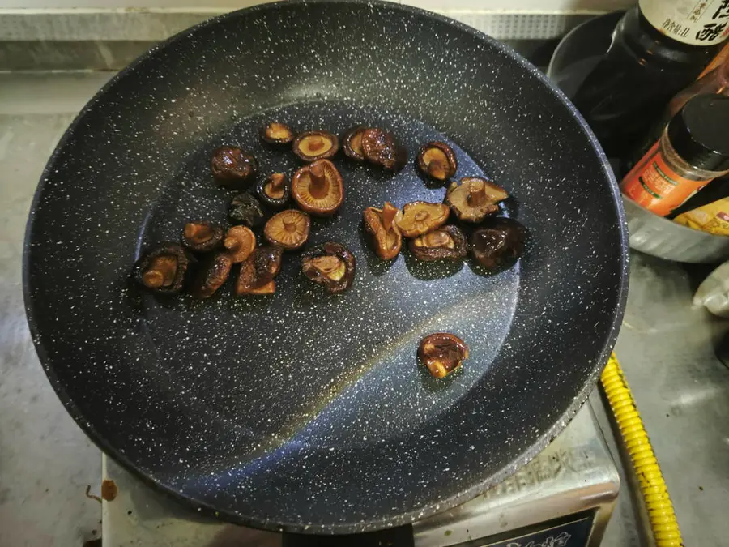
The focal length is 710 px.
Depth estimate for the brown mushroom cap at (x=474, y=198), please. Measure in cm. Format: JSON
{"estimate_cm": 41.9}
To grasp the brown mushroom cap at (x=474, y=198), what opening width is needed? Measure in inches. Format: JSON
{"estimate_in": 1.5}
